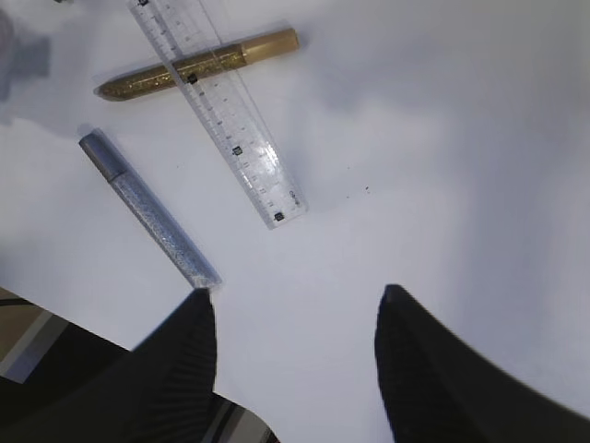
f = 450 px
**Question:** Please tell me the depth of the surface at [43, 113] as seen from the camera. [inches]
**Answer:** 12 in

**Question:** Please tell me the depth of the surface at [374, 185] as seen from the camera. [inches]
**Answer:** 11 in

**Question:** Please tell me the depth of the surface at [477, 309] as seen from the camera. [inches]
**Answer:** 11 in

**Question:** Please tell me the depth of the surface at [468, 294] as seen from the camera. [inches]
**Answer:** 11 in

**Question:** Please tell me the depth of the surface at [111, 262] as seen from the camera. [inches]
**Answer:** 13 in

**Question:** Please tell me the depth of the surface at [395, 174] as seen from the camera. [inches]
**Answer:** 11 in

